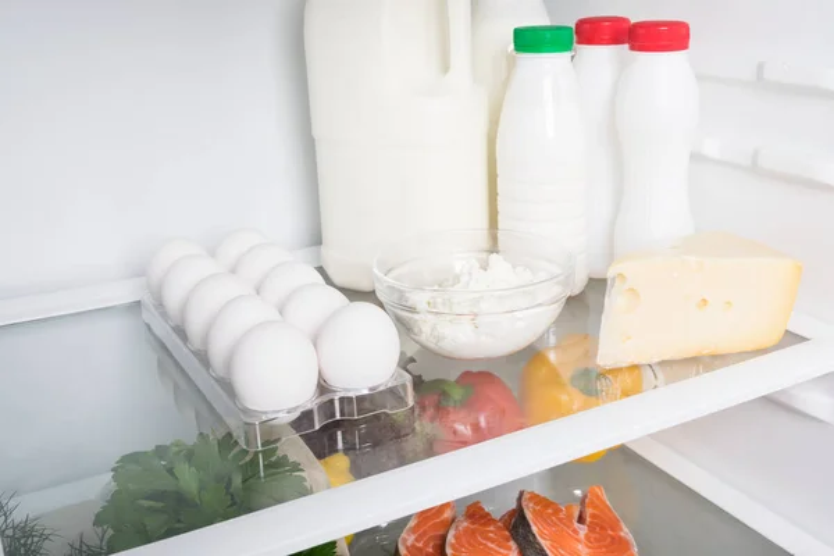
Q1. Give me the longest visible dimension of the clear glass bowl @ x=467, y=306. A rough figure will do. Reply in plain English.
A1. Looks like 13cm.

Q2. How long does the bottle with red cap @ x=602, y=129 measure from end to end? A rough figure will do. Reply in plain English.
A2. About 19cm, I think.

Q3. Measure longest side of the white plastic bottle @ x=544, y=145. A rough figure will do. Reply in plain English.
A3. Looks like 19cm.

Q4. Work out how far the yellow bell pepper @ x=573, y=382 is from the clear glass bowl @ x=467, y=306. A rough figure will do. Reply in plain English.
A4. 8cm or so.

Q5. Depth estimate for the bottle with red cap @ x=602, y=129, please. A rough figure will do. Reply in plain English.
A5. Approximately 104cm.

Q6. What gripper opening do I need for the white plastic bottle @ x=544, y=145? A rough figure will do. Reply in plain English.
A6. Something like 6cm.

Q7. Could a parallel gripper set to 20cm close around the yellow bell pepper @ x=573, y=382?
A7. yes

